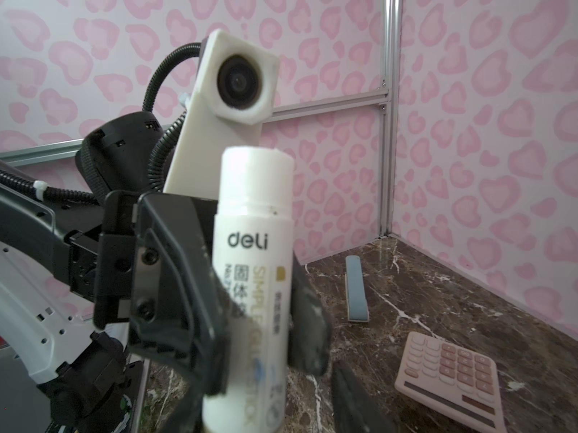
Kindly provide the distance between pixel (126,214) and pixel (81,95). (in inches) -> 22.0 inches
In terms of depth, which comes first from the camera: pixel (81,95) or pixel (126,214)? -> pixel (126,214)
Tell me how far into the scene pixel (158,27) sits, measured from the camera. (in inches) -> 19.6 inches
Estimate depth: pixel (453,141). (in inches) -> 23.2 inches
